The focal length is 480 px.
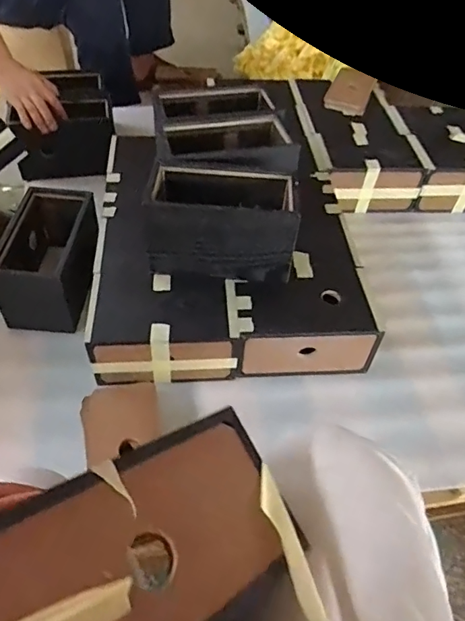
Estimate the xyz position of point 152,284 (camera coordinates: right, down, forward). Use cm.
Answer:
(-12.1, -3.9, 72.7)

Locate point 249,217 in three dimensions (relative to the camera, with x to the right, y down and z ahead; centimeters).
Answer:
(2.4, -13.1, 67.7)

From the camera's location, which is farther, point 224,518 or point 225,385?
point 225,385

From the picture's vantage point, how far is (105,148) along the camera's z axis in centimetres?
98.0

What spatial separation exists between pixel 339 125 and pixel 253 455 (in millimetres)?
919

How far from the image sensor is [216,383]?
0.775m

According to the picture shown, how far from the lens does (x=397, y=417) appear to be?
720 millimetres

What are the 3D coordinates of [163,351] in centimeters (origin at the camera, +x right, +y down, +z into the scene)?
(-9.8, 5.8, 68.2)

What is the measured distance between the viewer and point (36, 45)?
1.401 m

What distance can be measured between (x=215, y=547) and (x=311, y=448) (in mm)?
124

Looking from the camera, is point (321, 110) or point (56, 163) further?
point (321, 110)

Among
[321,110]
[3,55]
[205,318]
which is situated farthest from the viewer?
[321,110]

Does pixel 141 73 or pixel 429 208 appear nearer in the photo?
pixel 429 208

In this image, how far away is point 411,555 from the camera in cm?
33.9

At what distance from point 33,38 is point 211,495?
1517 mm

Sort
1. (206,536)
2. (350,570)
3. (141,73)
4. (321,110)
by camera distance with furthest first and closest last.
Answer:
(141,73) → (321,110) → (350,570) → (206,536)

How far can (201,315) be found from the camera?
2.482ft

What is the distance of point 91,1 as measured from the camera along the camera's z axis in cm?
118.7

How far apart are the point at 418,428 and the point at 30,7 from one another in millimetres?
1338

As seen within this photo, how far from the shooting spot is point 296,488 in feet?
1.205

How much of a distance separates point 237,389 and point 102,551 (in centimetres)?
52.4

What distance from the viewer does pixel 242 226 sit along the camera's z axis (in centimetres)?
68.8

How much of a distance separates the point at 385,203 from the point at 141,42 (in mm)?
998
